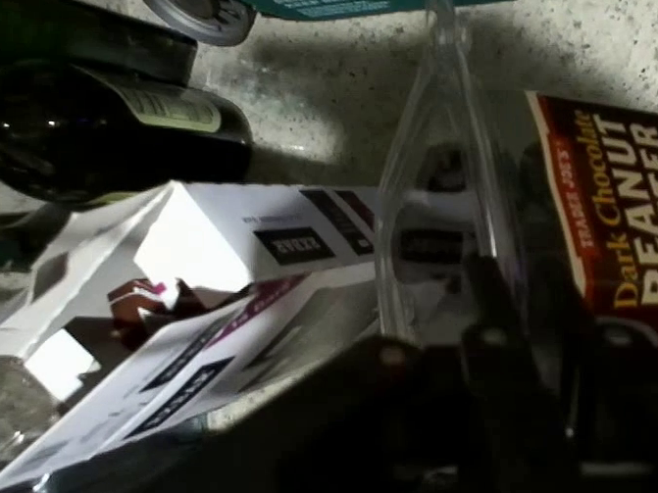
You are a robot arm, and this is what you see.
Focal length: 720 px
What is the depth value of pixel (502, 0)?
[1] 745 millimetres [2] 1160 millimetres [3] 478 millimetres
3

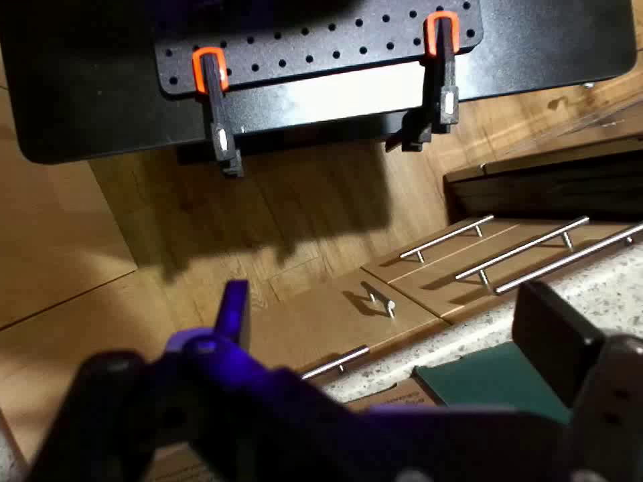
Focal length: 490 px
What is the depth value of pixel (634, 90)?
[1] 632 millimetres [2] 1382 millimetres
2

